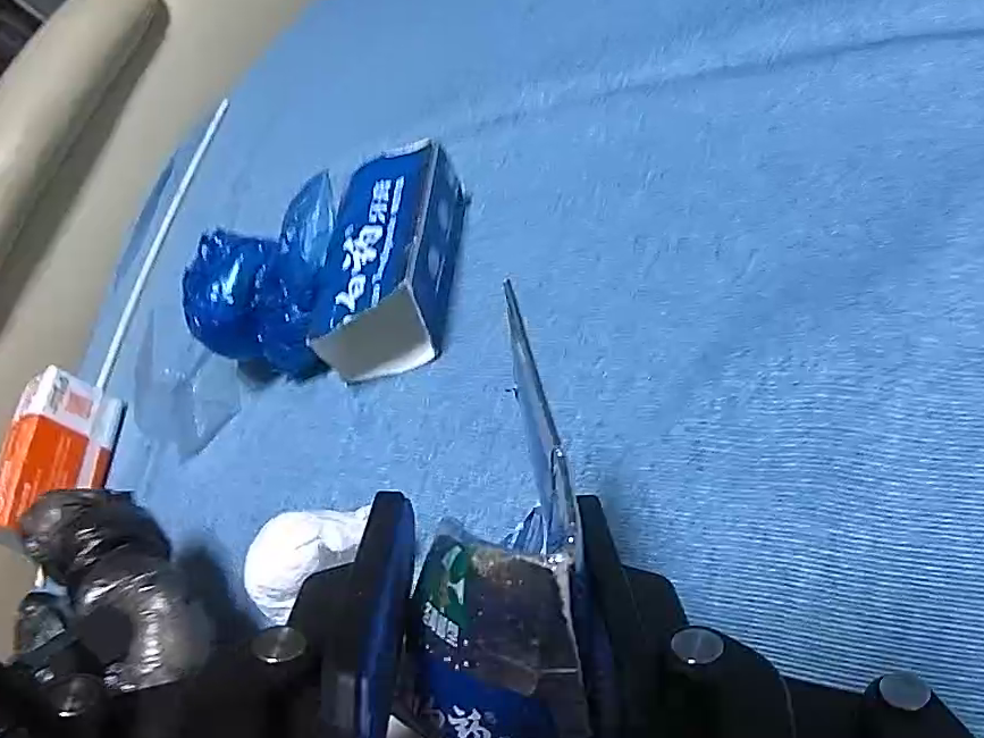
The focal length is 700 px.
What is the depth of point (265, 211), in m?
0.461
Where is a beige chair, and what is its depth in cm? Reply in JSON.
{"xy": [35, 161], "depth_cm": 62.2}
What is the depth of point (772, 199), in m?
0.194
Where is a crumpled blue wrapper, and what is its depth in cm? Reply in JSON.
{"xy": [238, 300], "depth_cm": 30.6}
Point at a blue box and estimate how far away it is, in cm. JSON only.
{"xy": [393, 253], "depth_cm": 25.4}
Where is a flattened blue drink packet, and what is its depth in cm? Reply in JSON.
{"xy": [490, 650], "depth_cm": 9.3}
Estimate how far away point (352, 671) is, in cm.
7.4
